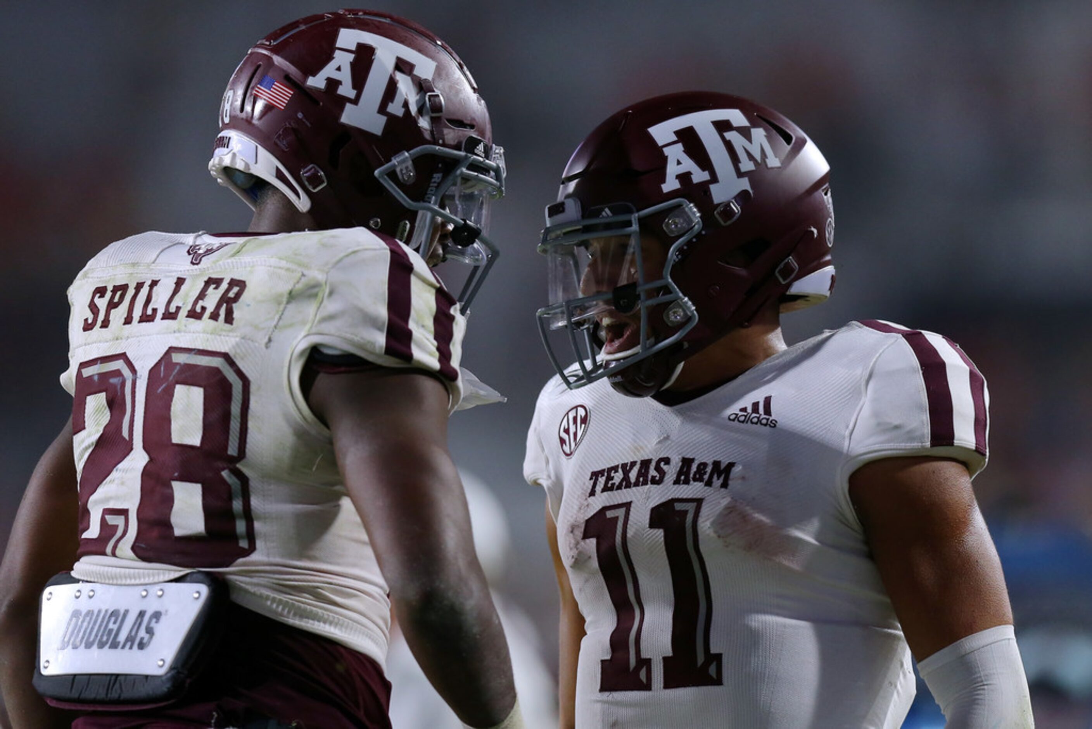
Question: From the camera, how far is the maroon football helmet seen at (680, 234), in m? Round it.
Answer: I'd say 2.2 metres.

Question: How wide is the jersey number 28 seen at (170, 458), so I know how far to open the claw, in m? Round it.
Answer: 0.2 metres wide.

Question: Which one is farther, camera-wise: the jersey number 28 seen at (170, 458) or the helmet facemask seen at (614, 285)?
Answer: The helmet facemask, by depth.

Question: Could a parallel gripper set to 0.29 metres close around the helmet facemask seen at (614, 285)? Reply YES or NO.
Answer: YES.

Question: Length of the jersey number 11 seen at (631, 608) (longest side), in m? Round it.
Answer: I'd guess 0.2 metres.

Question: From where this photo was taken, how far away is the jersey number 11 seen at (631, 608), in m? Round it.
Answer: About 2.1 metres.

